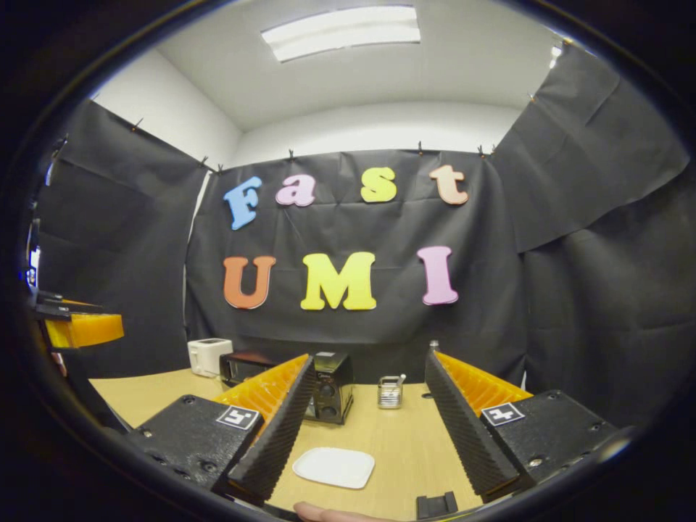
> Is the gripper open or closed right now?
The gripper is open, with a clear gap between its two jaws.
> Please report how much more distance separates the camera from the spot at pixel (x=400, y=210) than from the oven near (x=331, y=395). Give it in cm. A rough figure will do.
The gap is 74cm.
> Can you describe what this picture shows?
A wide fisheye view shows a two-jawed black and orange gripper over a light wooden table with a few items on it, in front of black curtains decorated with colorful letters.
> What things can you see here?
I can see gripper jaws, a wooden table, a white tray-like item, a black appliance, a white container, a small metallic item, colorful letters and black curtains.
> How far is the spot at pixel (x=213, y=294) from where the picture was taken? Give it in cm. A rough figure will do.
About 116cm.
